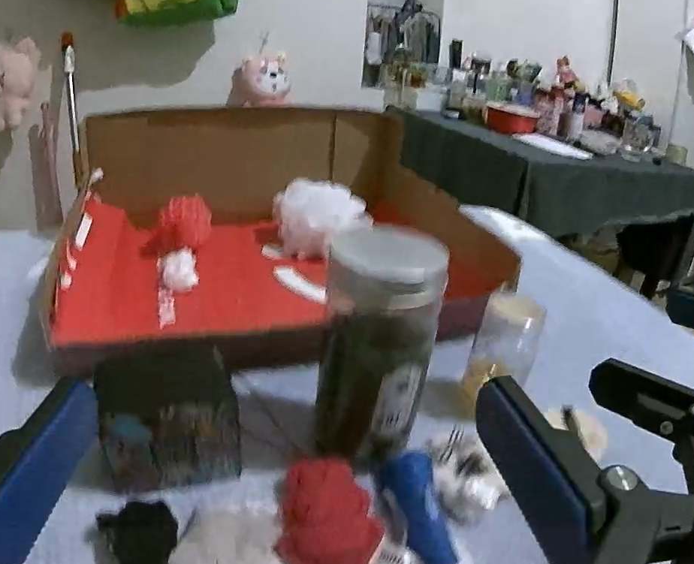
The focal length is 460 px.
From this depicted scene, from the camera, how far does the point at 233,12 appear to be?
1044 mm

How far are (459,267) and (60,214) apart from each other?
1230 mm

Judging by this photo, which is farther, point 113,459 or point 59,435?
point 113,459

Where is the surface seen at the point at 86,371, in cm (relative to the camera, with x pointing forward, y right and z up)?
(26.1, -16.6, -6.1)

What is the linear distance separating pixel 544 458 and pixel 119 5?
3.951 ft

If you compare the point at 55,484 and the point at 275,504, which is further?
the point at 275,504

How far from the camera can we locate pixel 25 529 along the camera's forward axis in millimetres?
61

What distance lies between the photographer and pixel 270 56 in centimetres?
122.7

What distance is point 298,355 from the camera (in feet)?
1.04

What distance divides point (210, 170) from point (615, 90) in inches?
71.48

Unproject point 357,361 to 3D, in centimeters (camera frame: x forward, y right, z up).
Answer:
(21.3, 0.5, -3.7)

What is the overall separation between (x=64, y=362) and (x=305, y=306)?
0.652 ft

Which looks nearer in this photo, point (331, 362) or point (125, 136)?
point (331, 362)

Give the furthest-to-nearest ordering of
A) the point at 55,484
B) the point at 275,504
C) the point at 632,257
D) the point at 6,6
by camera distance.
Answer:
the point at 632,257
the point at 6,6
the point at 275,504
the point at 55,484

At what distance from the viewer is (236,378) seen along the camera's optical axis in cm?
29.7

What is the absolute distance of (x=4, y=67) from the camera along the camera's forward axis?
86.2 cm

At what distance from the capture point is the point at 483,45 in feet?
4.88

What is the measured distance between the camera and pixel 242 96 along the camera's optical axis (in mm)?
1228

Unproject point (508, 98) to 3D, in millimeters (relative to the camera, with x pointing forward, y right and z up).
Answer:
(1469, 589, 628)

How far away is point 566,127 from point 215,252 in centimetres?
137.7

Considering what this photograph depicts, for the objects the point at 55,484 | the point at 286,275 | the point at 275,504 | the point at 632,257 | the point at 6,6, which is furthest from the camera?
the point at 632,257

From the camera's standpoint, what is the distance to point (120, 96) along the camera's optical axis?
3.659 ft

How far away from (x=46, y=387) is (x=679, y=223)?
1.97 metres
